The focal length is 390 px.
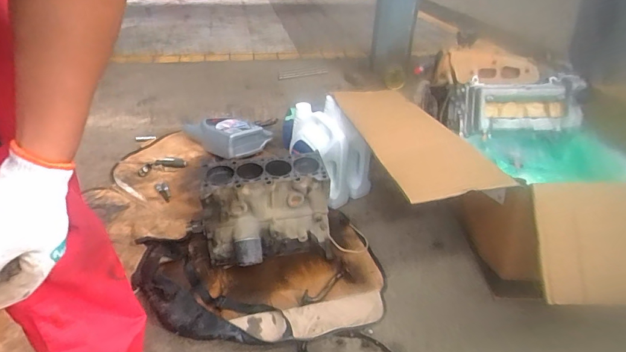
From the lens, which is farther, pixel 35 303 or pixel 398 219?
pixel 398 219

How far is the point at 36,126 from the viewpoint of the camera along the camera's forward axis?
1.196ft

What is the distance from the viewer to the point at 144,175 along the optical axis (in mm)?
1397

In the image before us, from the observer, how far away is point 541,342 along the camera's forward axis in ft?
2.823

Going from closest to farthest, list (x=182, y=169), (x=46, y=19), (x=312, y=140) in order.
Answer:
(x=46, y=19) < (x=312, y=140) < (x=182, y=169)

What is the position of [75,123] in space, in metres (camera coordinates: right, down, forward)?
(-0.231, -0.051, 0.379)

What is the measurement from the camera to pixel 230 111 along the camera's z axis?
185.7 centimetres

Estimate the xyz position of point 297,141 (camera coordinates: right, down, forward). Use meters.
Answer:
(-0.052, -0.113, 1.278)

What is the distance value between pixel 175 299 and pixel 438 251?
0.702m

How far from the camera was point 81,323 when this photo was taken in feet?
1.998

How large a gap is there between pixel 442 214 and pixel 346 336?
496 millimetres

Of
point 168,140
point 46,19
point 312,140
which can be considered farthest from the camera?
point 168,140

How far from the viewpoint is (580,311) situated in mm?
817

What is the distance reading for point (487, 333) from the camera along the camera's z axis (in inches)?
34.87

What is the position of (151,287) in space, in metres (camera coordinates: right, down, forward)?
(-0.395, 0.273, 0.959)

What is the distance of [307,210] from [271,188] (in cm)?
11.5

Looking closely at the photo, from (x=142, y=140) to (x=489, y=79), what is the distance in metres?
1.367

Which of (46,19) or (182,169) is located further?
(182,169)

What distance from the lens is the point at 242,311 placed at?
0.908m

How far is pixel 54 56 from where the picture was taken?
35.3 centimetres

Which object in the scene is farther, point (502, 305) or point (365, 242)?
point (365, 242)

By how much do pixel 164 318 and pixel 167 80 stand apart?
143.7cm

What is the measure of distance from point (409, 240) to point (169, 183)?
825mm
